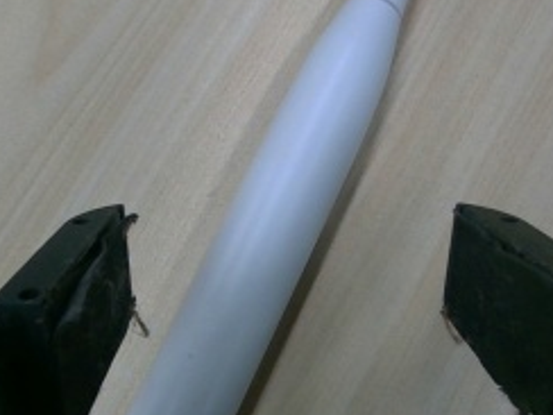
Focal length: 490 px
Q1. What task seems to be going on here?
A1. Getting ready to grip a pale rod

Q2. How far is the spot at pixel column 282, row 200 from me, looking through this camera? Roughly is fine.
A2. About 12 centimetres.

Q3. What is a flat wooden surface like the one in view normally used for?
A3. Putting things on

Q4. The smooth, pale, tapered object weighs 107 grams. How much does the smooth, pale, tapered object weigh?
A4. It weighs 107 grams.

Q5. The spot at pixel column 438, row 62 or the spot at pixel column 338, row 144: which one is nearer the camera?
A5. The spot at pixel column 338, row 144.

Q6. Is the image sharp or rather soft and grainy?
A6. Rather soft and grainy

